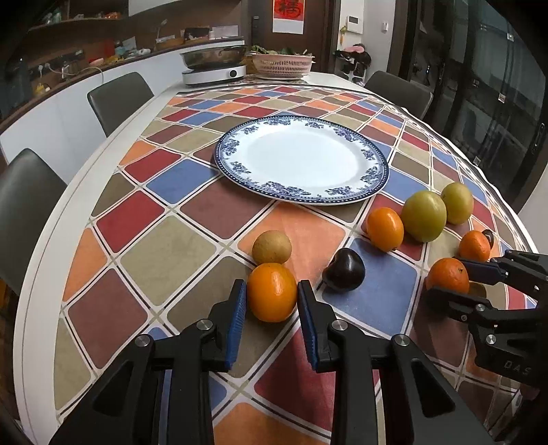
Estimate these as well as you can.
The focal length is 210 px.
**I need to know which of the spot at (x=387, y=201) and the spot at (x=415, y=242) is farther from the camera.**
It's the spot at (x=387, y=201).

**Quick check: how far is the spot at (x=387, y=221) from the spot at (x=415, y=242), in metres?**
Somewhere around 0.057 m.

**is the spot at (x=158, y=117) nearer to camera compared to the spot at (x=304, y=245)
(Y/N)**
N

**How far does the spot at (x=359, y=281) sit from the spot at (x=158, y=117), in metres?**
About 0.507 m apart.

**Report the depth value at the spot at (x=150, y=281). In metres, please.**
About 0.140 m from the camera.

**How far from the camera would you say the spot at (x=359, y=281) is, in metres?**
0.129 m.

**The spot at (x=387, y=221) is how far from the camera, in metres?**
0.148 m or so.

